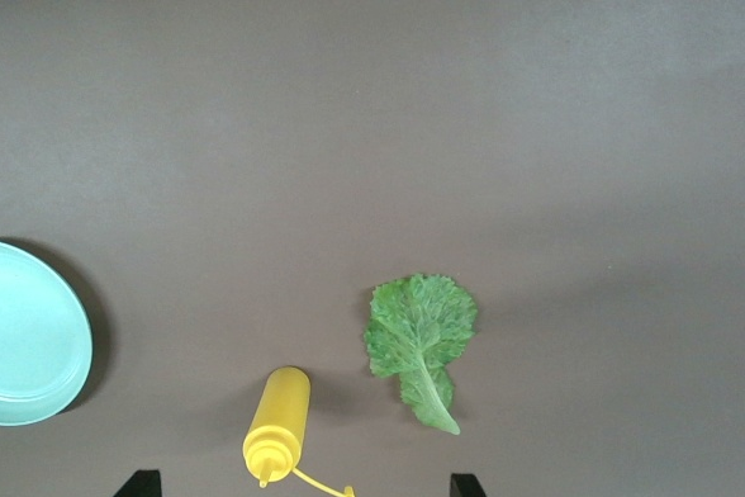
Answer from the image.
If the arm picks up objects in order from the left of the image to the right, which does it grab first, the lettuce or the yellow bottle at [280, 424]?
=> the yellow bottle
To help a person at the camera spot the lettuce, should I tell them it's left or right of the yellow bottle at [280, 424]?
=> right
